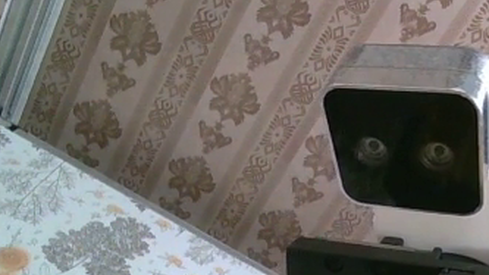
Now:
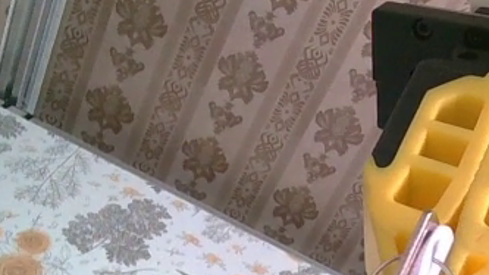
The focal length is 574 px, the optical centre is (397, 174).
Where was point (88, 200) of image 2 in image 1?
[70, 217]
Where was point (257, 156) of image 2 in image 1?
[245, 178]
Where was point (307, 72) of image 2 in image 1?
[300, 97]
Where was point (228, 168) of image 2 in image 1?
[214, 188]
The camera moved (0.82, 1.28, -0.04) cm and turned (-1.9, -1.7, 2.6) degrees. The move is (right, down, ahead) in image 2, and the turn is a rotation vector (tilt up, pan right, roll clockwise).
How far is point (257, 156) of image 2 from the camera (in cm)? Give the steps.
Match in image 1: (245, 178)
Lens distortion: small
Corrected for the turn = (245, 178) rotated by (1.9, 1.7, -2.6) degrees = (263, 165)
Parallax in y = 165 - 156 = 9 px, too small to triangulate
Depth by eye ≈ 78.3 cm
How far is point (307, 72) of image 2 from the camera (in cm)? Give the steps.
Match in image 1: (300, 97)
Lens distortion: small
Corrected for the turn = (300, 97) rotated by (1.9, 1.7, -2.6) degrees = (313, 82)
Parallax in y = 82 - 72 = 10 px
Pixels from centre = 82 - 174 = -92 px
Depth = (focal length · move down - pixels from centre · move ahead) / parallax = (574 · 1.28 - (-92) · (-0.04)) / 10 = (734.72 - 3.68) / 10 = 731.04 / 10 = 73.1 cm
